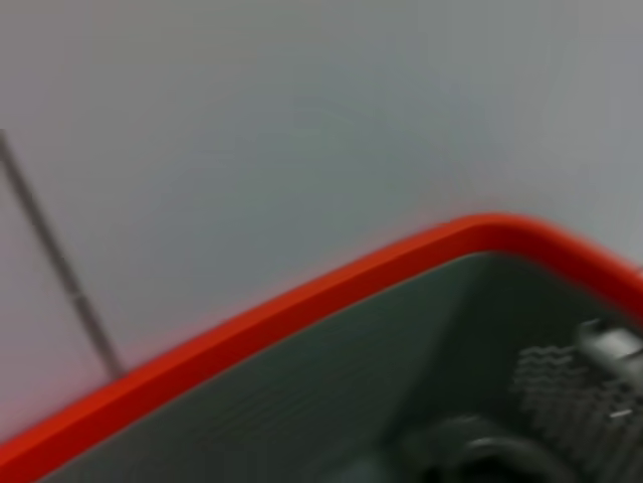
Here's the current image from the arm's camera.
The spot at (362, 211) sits 33.9 cm from the camera.
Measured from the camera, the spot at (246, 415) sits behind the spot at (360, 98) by 5.2 cm.
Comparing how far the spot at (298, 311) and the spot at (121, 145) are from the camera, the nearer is the spot at (121, 145).
